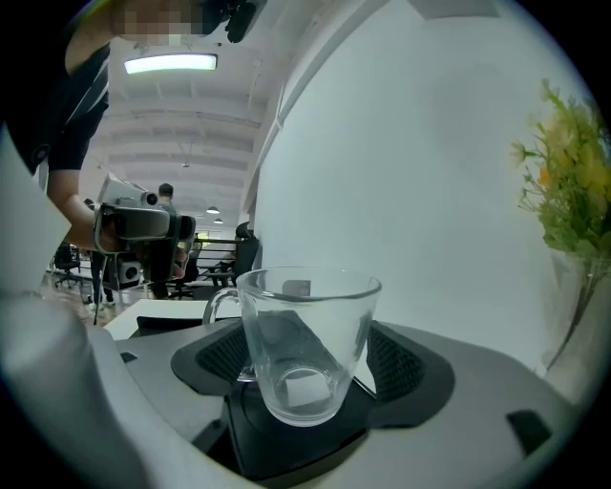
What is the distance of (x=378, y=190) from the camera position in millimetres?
296

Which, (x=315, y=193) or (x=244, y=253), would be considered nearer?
(x=315, y=193)

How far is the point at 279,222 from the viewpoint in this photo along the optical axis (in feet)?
2.978

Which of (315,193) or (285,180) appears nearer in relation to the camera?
(315,193)

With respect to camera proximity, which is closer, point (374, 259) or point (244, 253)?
point (374, 259)

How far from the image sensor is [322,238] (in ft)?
1.597

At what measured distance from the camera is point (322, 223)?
1.609 ft

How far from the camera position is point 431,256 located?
0.642ft

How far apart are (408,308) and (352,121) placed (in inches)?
20.64

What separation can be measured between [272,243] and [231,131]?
3173 mm

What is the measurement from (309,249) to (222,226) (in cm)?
637.5

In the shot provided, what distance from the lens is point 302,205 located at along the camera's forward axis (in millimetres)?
631

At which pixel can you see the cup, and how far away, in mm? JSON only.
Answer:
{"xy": [305, 345], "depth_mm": 57}

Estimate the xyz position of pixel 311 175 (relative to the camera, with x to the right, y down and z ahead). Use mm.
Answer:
(21, -301, 569)

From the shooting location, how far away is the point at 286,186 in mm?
821

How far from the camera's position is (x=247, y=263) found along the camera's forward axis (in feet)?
4.087

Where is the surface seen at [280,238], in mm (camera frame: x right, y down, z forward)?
(-162, -52, 871)

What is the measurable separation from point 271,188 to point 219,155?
3268 mm
